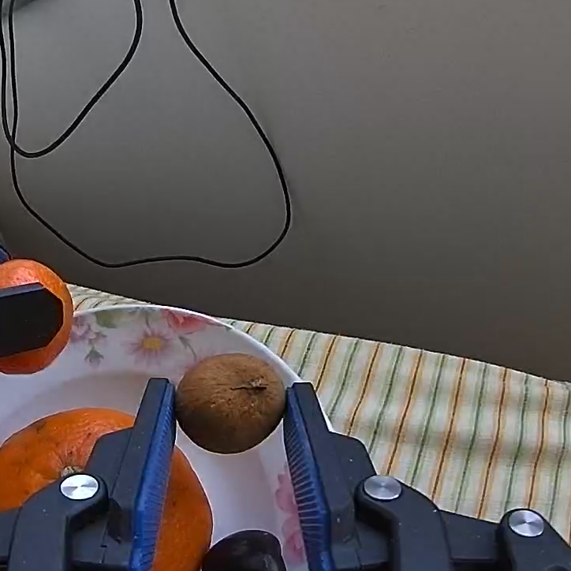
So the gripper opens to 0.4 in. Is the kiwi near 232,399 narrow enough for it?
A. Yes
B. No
B.
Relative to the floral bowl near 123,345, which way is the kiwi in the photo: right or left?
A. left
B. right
B.
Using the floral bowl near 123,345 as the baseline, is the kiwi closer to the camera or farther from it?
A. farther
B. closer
B.
